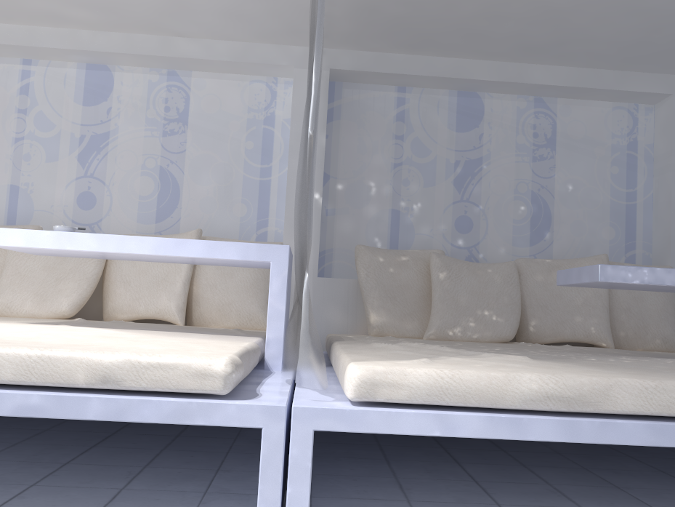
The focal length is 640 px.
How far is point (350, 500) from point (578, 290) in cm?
214

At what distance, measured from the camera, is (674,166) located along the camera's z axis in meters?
3.69

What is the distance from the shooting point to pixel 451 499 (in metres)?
1.86

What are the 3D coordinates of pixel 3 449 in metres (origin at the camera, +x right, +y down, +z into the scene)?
(-1.12, 0.66, 2.17)

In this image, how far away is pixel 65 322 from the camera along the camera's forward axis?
2888mm

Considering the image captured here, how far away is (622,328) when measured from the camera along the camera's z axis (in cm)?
343

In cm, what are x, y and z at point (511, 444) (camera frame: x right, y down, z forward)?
(74, 81, 272)

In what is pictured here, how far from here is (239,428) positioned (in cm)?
275

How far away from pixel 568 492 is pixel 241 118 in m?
2.70

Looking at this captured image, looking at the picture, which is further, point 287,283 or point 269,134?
point 269,134

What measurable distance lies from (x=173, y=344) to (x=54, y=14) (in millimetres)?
2456

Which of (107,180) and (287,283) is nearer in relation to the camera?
(287,283)

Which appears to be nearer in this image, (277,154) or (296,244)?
(296,244)

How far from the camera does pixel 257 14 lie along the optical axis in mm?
3288

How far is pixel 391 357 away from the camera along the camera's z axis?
1.82 meters

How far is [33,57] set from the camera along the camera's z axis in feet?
12.3

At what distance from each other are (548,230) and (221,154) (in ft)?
6.54

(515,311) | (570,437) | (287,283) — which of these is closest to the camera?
(570,437)

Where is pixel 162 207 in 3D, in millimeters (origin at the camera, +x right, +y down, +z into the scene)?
(-1014, -265, 3745)

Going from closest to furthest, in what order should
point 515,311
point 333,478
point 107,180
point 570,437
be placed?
point 570,437
point 333,478
point 515,311
point 107,180

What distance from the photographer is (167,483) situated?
1.87 metres

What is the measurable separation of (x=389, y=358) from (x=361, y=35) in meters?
2.24

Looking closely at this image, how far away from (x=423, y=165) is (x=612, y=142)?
1.17 m
